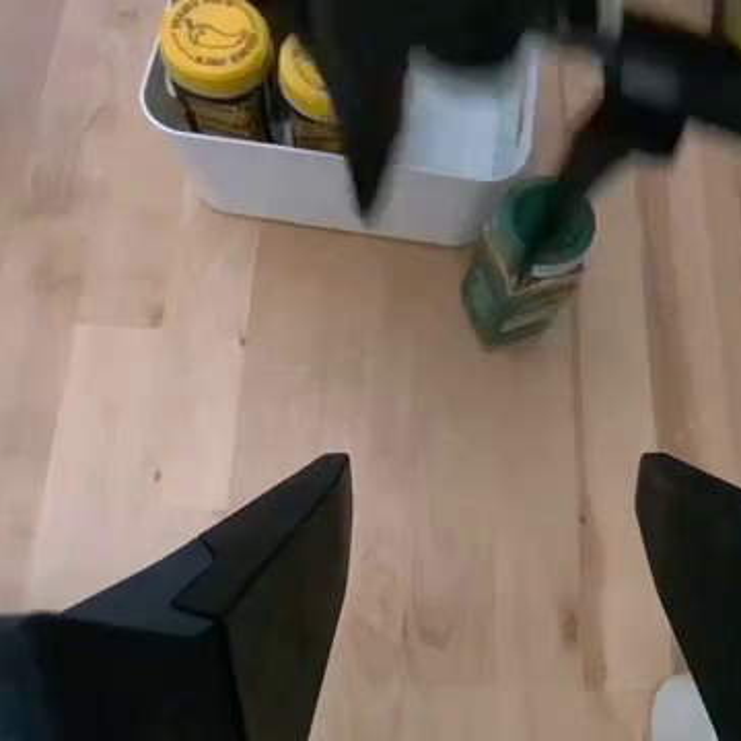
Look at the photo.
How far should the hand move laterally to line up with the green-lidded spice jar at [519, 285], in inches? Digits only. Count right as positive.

+1.2

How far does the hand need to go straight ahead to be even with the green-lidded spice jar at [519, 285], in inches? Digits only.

8.2

